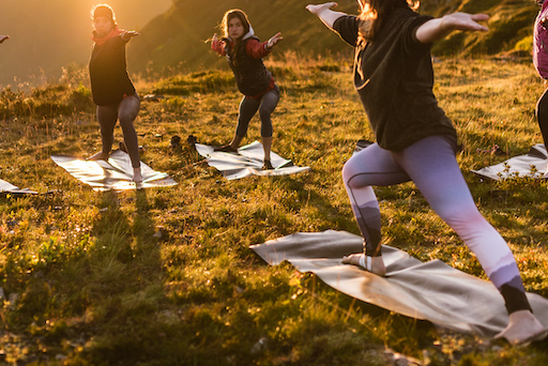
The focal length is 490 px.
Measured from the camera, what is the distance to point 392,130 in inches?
146

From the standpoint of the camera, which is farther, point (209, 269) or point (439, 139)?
point (209, 269)

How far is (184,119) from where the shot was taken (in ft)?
42.2

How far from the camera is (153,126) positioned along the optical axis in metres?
11.9

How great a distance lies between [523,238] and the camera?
566 cm

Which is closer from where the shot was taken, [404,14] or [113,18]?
[404,14]

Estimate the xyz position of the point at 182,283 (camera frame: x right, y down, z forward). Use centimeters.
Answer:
(-82, 88, 437)

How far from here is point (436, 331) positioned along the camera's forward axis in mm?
3713

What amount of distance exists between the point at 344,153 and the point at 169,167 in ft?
10.5

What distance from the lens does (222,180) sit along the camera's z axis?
7723mm

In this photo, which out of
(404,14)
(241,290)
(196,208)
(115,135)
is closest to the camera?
(404,14)

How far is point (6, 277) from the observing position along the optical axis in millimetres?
4338

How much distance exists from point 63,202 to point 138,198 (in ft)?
3.34

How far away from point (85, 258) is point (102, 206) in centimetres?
203

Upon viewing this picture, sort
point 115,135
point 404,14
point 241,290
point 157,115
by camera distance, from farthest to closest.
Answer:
point 157,115
point 115,135
point 241,290
point 404,14

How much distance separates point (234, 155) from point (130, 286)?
195 inches

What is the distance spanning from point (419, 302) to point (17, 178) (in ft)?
21.9

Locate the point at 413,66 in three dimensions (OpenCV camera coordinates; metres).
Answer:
(1.02, -0.86, 3.59)

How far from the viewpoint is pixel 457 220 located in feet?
11.8

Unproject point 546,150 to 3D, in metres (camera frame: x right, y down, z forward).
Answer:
(4.23, -0.53, 7.91)

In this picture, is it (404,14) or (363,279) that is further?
(363,279)

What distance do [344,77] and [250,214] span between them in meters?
13.9

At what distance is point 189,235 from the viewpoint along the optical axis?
558cm
